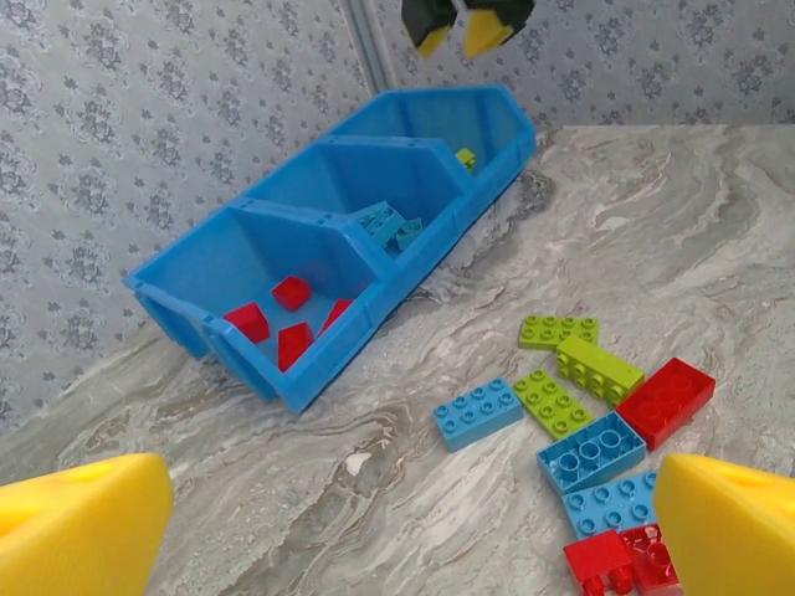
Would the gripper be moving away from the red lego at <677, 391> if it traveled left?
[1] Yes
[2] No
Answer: 1
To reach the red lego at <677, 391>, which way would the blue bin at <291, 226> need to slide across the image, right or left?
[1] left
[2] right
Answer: 2
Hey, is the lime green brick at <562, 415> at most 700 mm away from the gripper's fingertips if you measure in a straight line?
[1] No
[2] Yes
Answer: 2
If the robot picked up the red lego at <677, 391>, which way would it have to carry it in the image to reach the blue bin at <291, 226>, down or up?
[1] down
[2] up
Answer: 2
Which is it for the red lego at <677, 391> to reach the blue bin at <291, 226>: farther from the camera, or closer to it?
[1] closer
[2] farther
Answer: 2
